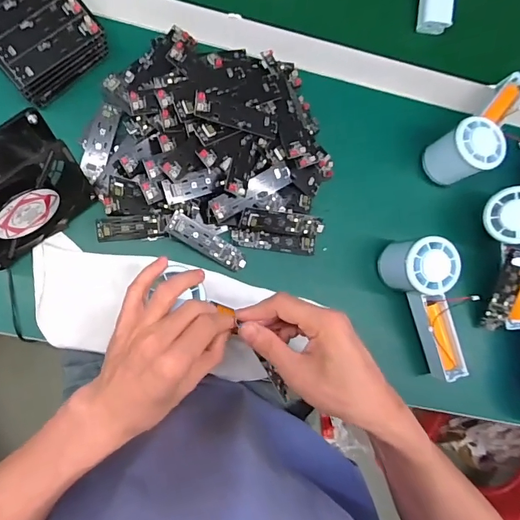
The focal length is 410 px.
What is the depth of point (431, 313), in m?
0.407
